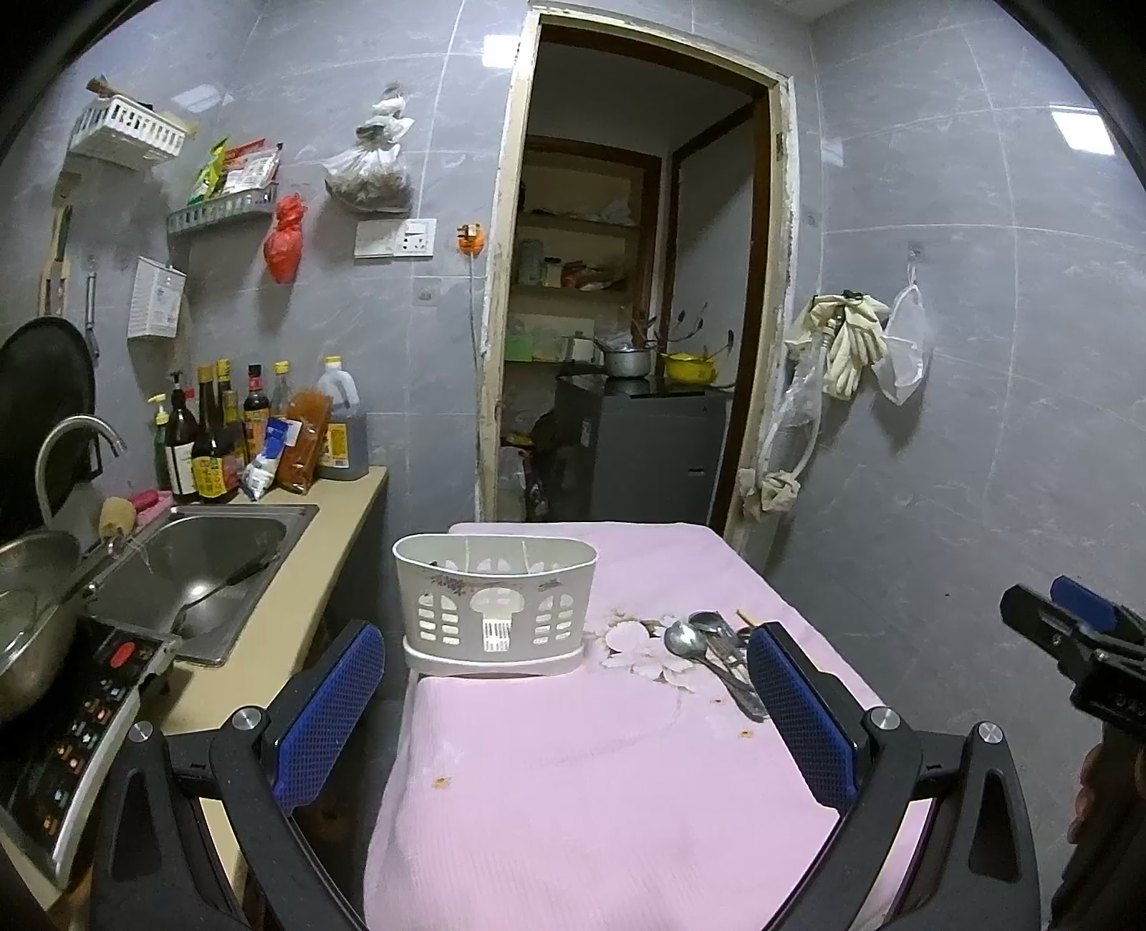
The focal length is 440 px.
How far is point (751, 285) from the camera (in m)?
1.052
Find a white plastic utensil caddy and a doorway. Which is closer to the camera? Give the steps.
White plastic utensil caddy: pixel (487, 606), depth ≈ 37.3 cm
Doorway: pixel (698, 276), depth ≈ 165.9 cm
Depths: 37.3 < 165.9
Closer to the camera: white plastic utensil caddy
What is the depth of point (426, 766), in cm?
29.8
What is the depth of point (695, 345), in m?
1.738
